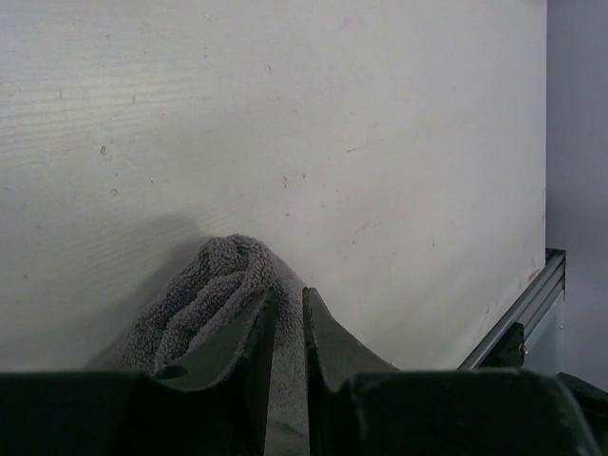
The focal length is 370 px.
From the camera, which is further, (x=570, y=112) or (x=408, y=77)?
(x=570, y=112)

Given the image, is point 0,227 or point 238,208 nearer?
point 0,227

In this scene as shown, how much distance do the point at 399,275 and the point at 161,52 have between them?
0.240 metres

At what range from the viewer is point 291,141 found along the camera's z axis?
0.743ft

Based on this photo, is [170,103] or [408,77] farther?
[408,77]

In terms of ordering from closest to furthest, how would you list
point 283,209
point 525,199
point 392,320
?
point 283,209 < point 392,320 < point 525,199

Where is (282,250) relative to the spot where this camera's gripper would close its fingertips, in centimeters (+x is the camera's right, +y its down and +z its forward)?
(-0.9, -1.2, 8.4)

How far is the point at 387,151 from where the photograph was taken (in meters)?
0.288

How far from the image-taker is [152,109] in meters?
0.172

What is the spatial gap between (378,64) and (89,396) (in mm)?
284

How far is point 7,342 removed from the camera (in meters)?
0.146

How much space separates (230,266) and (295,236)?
64 millimetres

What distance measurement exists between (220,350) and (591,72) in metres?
0.626

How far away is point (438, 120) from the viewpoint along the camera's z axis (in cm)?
33.2

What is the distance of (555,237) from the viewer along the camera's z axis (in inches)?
24.29

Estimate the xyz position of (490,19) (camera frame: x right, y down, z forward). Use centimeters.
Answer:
(18.5, -21.7, 37.4)

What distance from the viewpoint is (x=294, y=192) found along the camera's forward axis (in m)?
0.233

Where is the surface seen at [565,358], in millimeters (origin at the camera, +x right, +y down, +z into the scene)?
(476, 238, 682)

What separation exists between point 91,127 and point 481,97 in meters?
0.361

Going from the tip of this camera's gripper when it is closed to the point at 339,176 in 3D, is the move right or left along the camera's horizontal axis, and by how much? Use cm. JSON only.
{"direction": "right", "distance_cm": 2.9}

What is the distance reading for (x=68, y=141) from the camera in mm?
152

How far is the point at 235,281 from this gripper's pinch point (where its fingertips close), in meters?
0.040

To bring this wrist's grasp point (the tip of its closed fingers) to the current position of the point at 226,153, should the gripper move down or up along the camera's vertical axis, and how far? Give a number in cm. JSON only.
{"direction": "up", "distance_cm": 6.6}

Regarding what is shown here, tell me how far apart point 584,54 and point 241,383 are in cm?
63.5

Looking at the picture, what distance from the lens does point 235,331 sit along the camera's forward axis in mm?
97

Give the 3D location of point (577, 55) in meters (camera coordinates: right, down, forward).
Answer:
(0.366, -0.240, 0.501)

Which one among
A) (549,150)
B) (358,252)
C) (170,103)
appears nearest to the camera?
(170,103)
